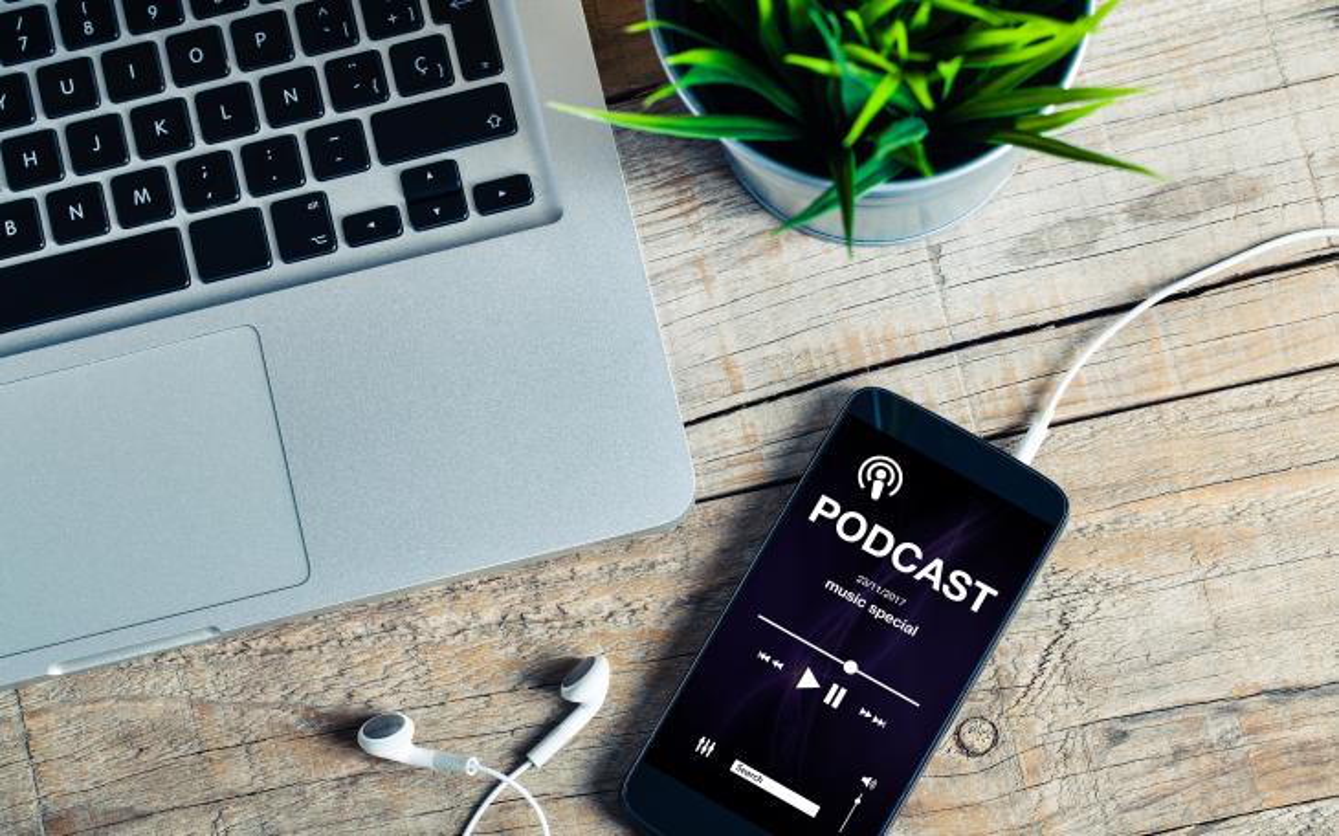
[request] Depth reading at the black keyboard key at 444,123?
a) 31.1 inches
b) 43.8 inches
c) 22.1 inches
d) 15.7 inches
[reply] c)
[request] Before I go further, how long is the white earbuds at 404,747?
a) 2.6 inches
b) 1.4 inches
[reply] b)
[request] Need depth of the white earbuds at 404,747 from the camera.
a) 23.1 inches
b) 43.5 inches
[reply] a)
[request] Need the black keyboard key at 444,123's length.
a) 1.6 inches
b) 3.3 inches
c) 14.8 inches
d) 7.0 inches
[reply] a)
